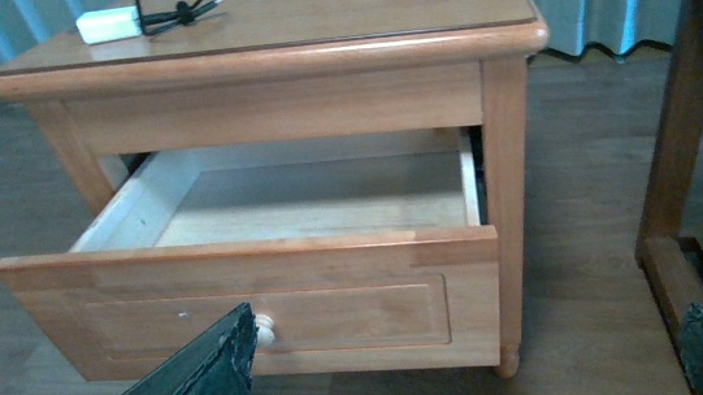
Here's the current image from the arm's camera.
fingertip plane to the drawer at 337,296 (millimetres):
222
sideways alignment to the drawer at 337,296 (millimetres):
68 left
